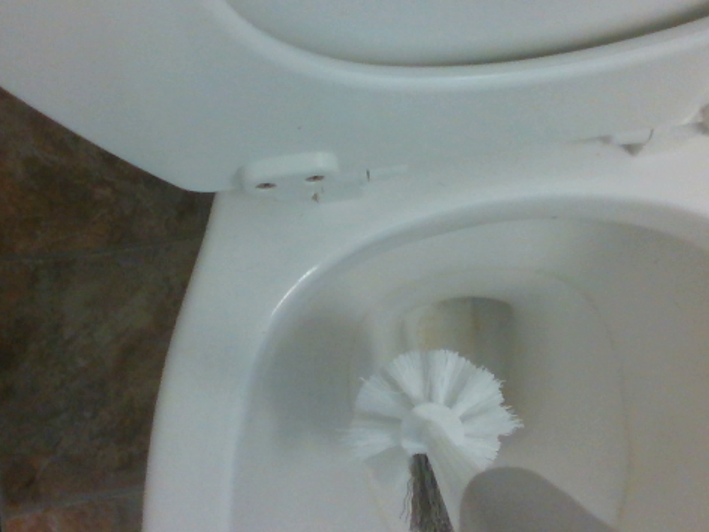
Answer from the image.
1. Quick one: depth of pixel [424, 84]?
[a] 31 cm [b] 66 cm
[a] 31 cm
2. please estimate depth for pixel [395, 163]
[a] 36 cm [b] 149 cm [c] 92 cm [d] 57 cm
[a] 36 cm
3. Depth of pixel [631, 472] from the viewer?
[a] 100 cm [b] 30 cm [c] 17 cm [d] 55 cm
[d] 55 cm
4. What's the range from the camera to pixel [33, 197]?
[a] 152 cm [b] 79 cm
[b] 79 cm
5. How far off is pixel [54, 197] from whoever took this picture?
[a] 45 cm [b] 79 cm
[b] 79 cm
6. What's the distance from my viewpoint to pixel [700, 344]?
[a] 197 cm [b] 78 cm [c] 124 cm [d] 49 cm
[d] 49 cm
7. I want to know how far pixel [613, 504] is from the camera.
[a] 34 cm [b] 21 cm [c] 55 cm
[c] 55 cm
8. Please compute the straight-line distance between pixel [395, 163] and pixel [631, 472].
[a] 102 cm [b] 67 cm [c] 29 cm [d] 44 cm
[c] 29 cm
